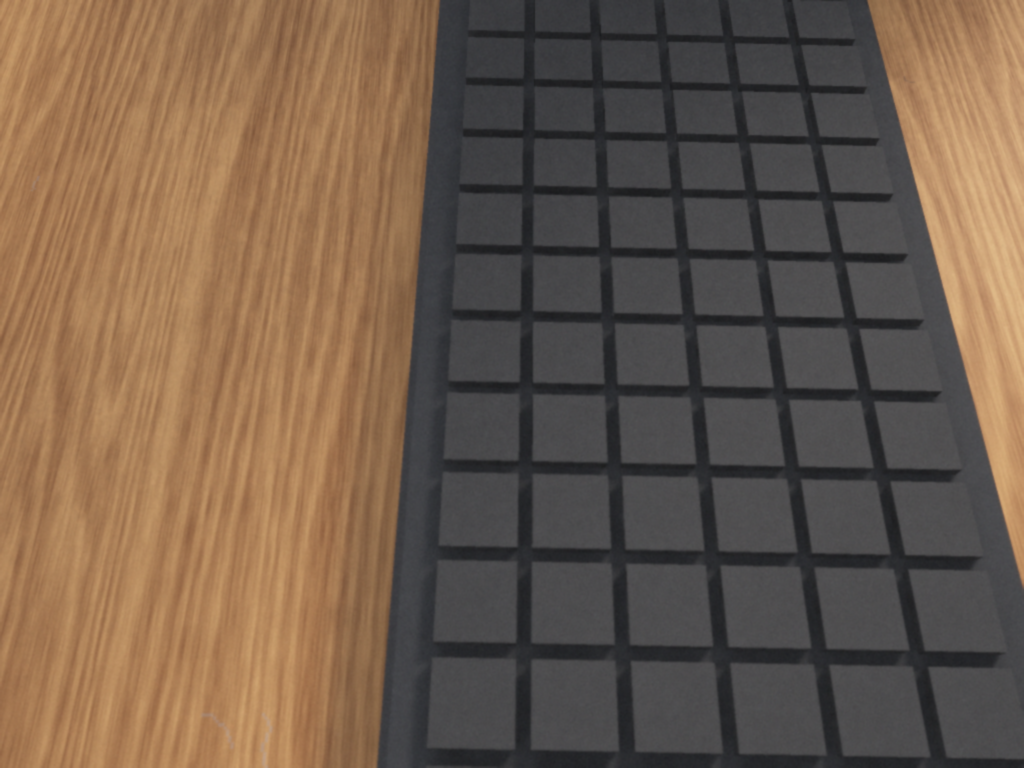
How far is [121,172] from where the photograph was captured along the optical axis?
241 millimetres

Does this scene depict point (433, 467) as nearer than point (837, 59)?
Yes

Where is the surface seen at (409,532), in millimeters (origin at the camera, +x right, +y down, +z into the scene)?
(-21, 31, 179)

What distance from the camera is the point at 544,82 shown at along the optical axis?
238mm

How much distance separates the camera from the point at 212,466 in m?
0.200

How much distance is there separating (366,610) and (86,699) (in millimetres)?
59

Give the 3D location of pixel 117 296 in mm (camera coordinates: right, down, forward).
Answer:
(-102, -23, 222)

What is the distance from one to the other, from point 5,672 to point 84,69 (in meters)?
0.177

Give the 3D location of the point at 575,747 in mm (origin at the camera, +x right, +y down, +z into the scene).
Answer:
(12, 66, 157)

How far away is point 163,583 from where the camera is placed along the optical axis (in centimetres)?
18.7

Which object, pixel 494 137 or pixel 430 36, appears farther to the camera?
pixel 430 36

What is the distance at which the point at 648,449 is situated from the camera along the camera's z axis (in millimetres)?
185

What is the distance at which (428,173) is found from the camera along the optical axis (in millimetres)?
226

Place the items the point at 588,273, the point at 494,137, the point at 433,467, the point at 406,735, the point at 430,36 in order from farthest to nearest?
1. the point at 430,36
2. the point at 494,137
3. the point at 588,273
4. the point at 433,467
5. the point at 406,735

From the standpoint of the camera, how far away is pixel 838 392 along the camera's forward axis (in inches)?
7.66

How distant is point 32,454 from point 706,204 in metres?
0.173

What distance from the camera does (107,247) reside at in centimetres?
22.9

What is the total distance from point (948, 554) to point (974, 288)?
0.282 feet

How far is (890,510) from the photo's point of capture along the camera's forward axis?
182mm

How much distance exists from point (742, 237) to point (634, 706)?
0.115m

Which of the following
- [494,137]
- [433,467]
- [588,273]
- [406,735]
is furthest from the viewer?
[494,137]

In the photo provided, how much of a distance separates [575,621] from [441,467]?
43 millimetres
